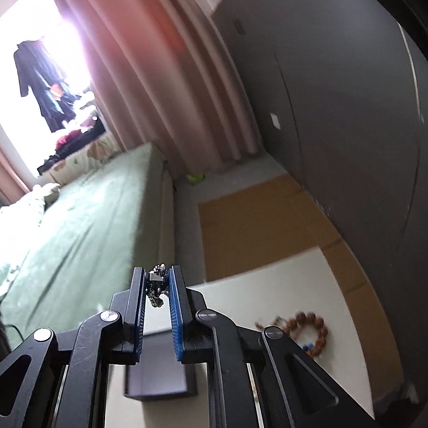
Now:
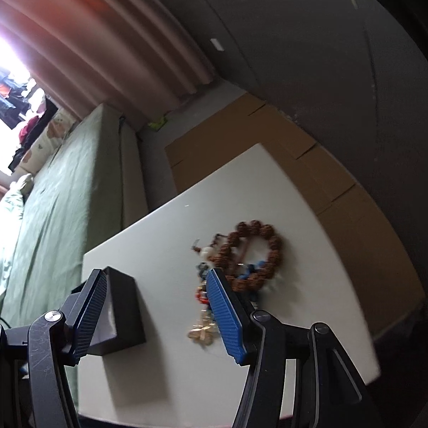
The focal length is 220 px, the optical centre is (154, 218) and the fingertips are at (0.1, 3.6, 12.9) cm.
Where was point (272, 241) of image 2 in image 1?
[321, 330]
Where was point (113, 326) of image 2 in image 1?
[184, 381]
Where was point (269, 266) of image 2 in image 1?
[317, 348]
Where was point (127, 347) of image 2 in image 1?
[177, 397]
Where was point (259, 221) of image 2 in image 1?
[314, 314]
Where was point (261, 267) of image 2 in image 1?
[312, 348]
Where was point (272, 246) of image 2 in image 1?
[321, 334]
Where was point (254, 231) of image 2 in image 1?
[309, 320]
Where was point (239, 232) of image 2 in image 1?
[297, 319]
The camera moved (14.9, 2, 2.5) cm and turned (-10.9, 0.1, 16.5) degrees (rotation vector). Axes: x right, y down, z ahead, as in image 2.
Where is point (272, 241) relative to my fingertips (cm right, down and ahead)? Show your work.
In image 1: (321, 330)
Lens distortion: too large to triangulate
Depth ~ 21.6 cm
Right of the camera ~ 12.9 cm
Down from the camera ~ 2.5 cm
Offset = (right, down, depth) - fingertips = (12.9, 2.5, 21.6) - (0.1, 3.6, 12.9) = (12.8, -1.1, 8.7) cm
Is that point where the fingertips would close? no
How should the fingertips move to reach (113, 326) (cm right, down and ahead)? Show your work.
In image 1: (184, 381)
Lens distortion: too large to triangulate
Depth ~ 25.5 cm
Right of the camera ~ -5.3 cm
Down from the camera ~ 13.9 cm
Offset = (right, down, depth) - fingertips = (-5.3, 13.9, 25.5) - (0.1, 3.6, 12.9) = (-5.4, 10.3, 12.6) cm
Is that point where the fingertips would close? no
